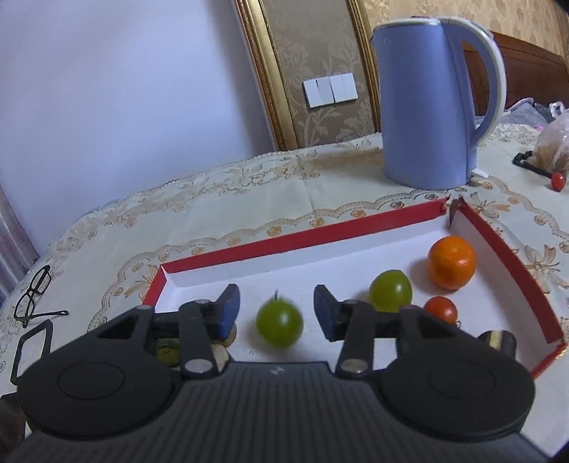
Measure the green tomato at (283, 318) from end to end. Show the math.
True span ≈ 3.2 cm
Endpoints: (263, 339), (296, 306)
Apparent span = √((296 − 263)² + (339 − 306)²) = 47 px
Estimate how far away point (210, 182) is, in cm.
53.7
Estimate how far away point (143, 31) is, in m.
0.623
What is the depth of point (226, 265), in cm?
25.9
